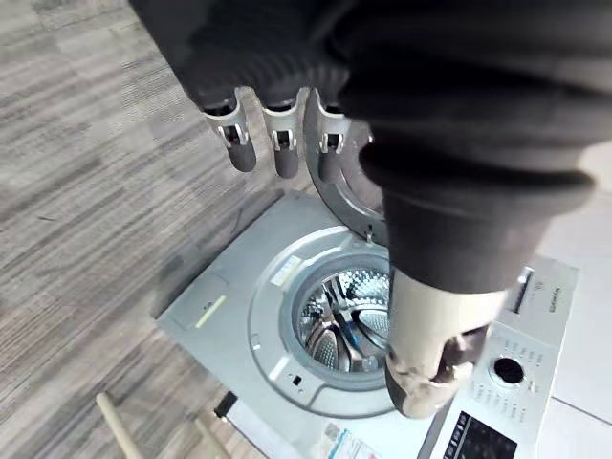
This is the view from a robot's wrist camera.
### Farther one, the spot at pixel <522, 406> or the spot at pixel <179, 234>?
the spot at pixel <179, 234>

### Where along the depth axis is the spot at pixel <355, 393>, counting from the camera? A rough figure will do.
about 0.50 m

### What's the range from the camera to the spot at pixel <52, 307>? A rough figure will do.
about 0.58 m

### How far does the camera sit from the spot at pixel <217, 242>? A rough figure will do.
about 0.83 m

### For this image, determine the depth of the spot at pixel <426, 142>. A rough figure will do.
about 0.05 m

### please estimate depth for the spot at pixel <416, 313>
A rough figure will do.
about 0.07 m

